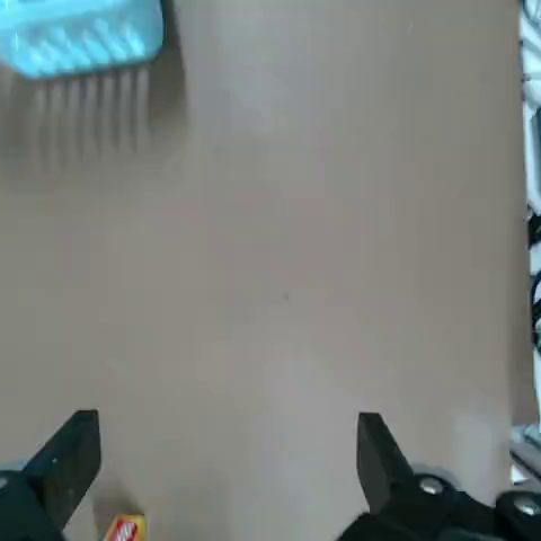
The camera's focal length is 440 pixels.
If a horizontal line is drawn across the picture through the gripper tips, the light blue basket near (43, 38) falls above it.
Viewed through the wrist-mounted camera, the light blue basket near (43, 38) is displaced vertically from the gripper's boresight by 22 centimetres up.
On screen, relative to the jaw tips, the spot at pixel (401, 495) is lower.
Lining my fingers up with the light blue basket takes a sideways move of 17 centimetres left.
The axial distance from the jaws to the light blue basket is 22 centimetres.
